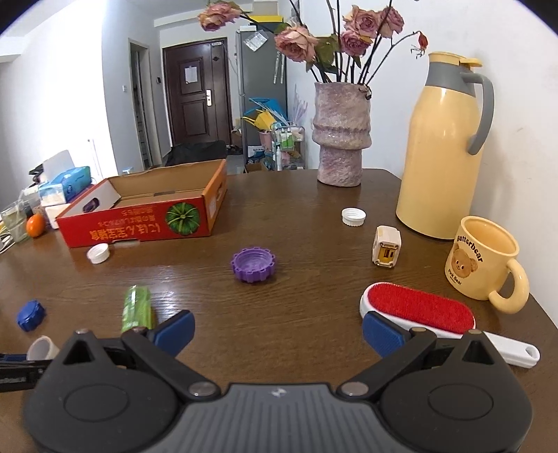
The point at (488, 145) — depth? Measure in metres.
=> approximately 0.358 m
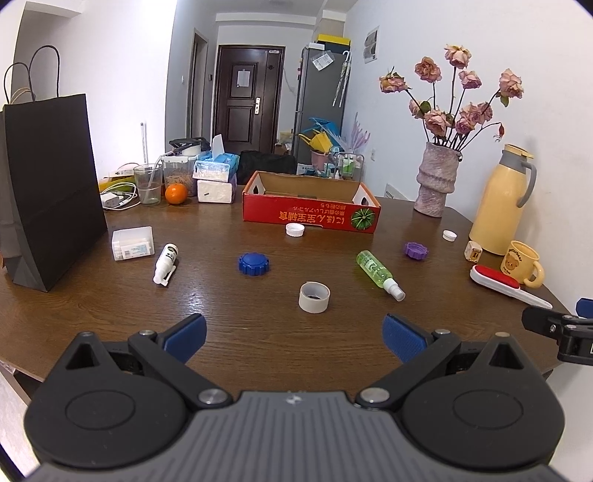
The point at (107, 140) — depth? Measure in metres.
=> approximately 2.443 m
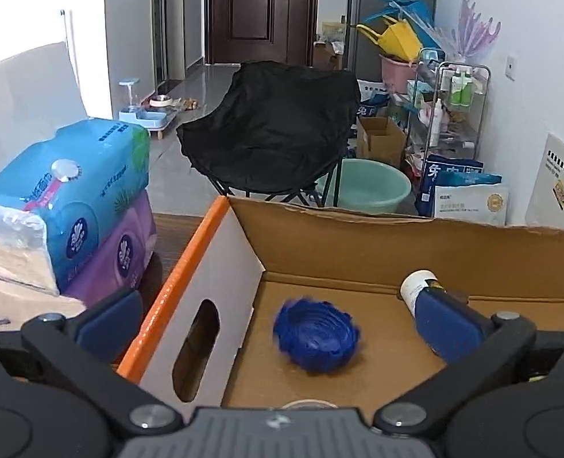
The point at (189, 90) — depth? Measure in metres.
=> approximately 3.362 m
